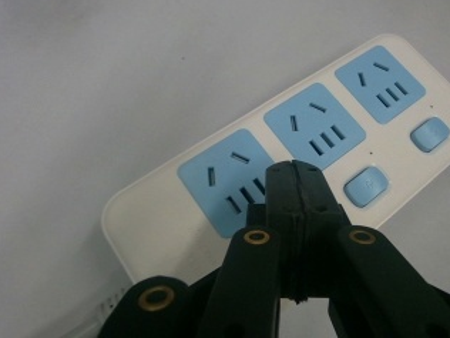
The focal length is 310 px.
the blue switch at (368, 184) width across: 1 cm.
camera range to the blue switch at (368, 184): 13 cm.
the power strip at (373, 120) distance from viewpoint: 14 cm.
